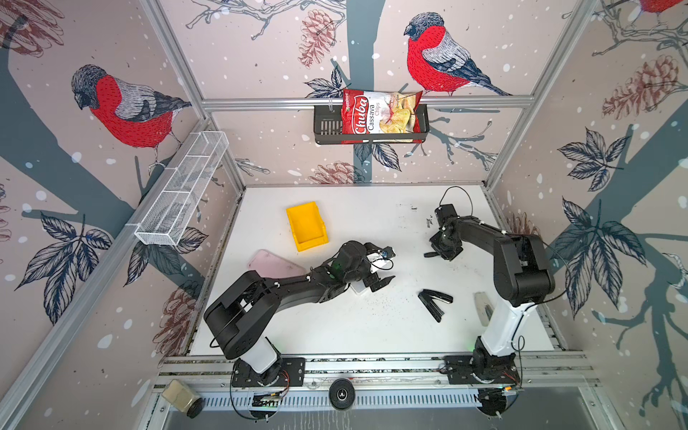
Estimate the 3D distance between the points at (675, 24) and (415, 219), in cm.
81.3
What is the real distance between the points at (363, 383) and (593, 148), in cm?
91.7
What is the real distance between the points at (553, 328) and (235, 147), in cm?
136.6
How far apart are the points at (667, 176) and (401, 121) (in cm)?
64.8
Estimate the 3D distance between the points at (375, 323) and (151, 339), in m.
0.648
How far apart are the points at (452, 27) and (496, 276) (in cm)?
74.8
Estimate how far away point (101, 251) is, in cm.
59.2
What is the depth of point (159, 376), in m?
0.752
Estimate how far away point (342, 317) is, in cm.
85.5
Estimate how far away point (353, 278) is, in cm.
72.7
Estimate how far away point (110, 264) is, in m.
0.573
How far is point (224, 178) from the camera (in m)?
1.141
